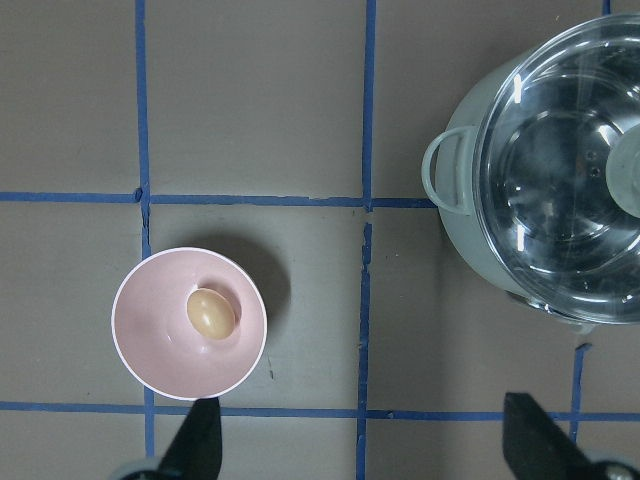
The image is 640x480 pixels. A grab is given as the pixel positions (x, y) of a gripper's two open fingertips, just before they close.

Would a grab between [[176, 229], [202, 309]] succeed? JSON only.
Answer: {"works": true}

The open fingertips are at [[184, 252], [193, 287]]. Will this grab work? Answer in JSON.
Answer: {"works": false, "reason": "too_narrow"}

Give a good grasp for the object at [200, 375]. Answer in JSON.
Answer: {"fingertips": [[139, 254], [192, 308]]}

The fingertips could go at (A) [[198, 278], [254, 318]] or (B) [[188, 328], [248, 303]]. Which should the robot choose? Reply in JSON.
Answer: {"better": "B", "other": "slips"}

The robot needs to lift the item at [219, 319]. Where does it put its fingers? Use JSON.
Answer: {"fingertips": [[196, 338], [235, 281]]}

